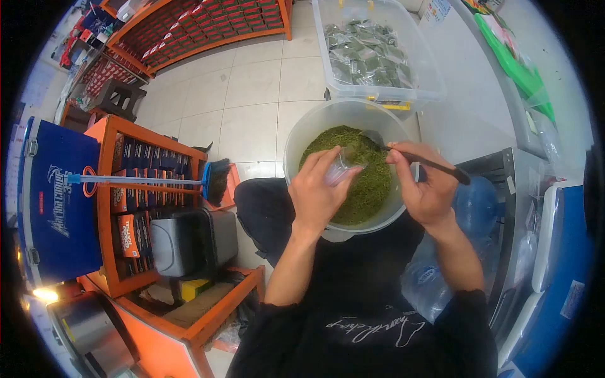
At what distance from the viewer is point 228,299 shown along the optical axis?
2.040 feet

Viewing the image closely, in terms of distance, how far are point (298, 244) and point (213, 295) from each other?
780mm

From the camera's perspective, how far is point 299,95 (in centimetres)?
113.4

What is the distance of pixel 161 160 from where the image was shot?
0.786 metres

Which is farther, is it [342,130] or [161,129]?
[161,129]

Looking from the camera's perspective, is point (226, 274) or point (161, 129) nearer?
point (226, 274)

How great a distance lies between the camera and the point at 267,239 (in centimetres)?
53.2

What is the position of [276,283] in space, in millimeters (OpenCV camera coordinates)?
(-48, 166, 331)

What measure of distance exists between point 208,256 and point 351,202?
2.518 ft

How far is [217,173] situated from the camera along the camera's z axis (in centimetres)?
110.5

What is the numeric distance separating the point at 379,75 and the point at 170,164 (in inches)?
40.76

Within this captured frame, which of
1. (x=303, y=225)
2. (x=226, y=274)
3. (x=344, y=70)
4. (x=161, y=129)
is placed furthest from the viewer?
(x=161, y=129)

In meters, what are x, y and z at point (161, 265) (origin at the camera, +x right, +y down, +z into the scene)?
(-0.613, 0.311, 0.634)

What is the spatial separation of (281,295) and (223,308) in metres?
0.374

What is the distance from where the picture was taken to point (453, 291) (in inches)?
9.91

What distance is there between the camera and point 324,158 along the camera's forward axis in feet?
0.963

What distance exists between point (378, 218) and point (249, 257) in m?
0.826

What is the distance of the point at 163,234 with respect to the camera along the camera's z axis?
2.167 feet

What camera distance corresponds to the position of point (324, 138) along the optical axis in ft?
1.736

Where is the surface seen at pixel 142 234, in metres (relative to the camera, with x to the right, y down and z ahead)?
(-0.649, 0.165, 0.574)

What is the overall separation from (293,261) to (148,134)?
885 millimetres

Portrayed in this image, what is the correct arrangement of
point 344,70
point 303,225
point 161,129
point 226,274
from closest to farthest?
point 303,225
point 344,70
point 226,274
point 161,129

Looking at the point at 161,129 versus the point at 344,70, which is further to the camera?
the point at 161,129
